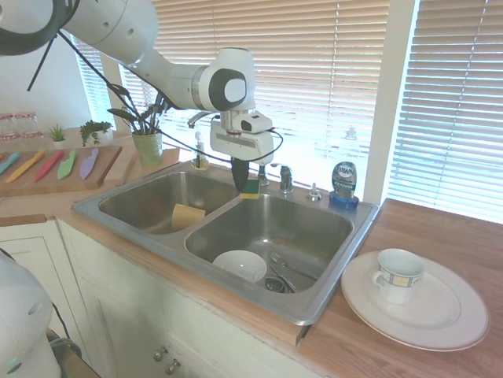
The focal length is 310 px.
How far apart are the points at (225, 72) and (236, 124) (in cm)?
13.0
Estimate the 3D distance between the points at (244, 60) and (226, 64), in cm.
5.1
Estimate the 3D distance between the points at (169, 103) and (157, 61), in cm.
10.3
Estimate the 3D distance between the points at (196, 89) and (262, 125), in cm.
16.6
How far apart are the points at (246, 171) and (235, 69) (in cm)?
25.9
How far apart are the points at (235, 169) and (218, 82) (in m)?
0.263
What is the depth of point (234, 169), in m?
0.818
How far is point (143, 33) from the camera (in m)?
0.443
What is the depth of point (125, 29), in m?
0.422
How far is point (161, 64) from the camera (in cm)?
62.3
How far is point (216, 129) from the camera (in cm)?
80.6
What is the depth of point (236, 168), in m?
0.811
